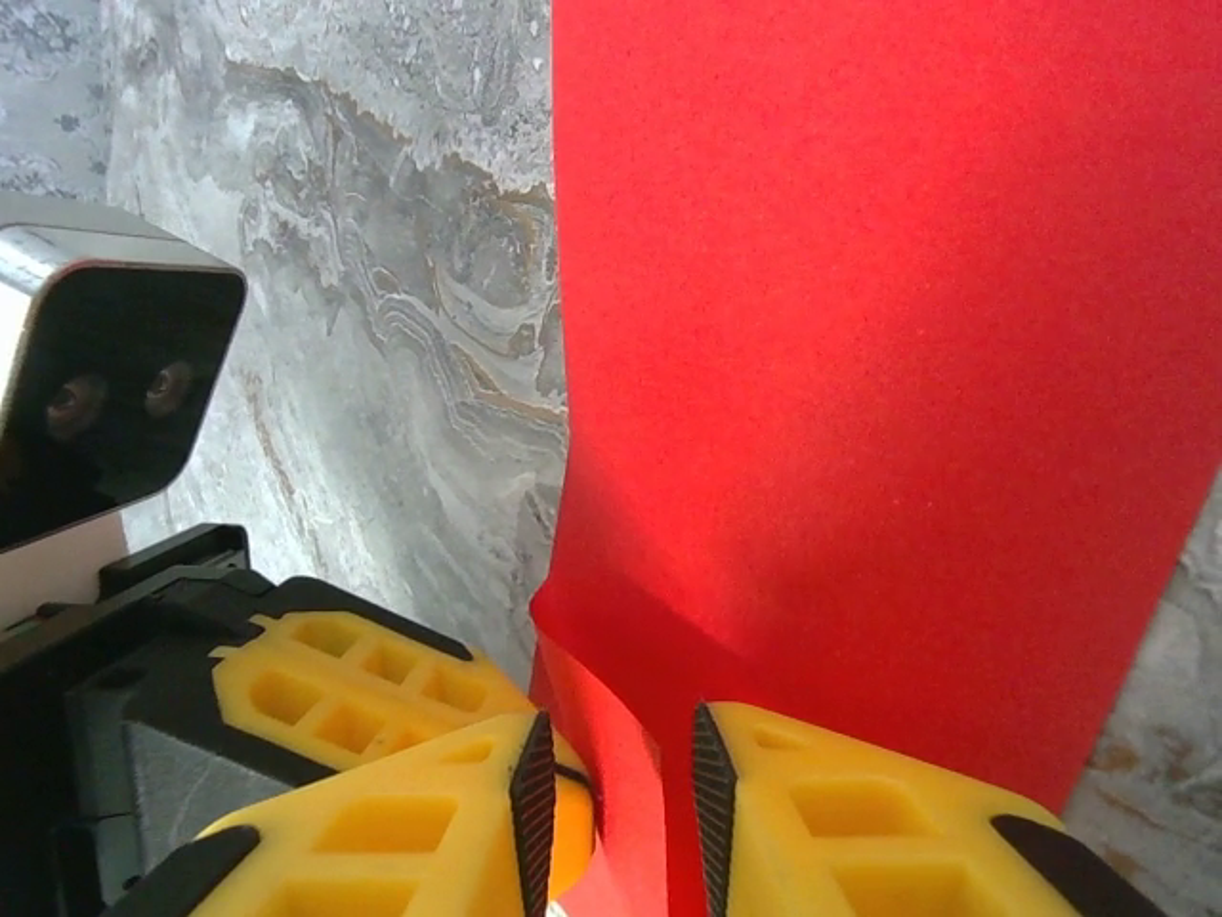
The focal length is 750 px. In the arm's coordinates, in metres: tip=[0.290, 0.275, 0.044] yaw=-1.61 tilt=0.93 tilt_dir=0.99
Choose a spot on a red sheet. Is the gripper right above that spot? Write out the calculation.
Red sheet: pixel (892, 249)
Going straight down, the gripper lands at: (766, 689)
Offset right in the image ≈ 0.023 m
Offset up in the image ≈ 0.061 m
Image right, in the arm's axes = (cos(yaw), sin(yaw)) = (cos(-1.61), sin(-1.61)) = (-0.039, -0.999)
Image up, in the arm's axes = (-sin(yaw), cos(yaw)) = (0.999, -0.039)
Move = offset right · image right + offset up · image up = 0.023 · (-0.039, -0.999) + 0.061 · (0.999, -0.039) = (0.060, -0.025) m
New position = tip + move = (0.290, 0.275) + (0.060, -0.025) = (0.350, 0.250) m
Length of the move = √(0.060² + (-0.025)²) = 0.065 m
Lined up (within 0.02 m)? 0.065 ≥ 0.02, so no
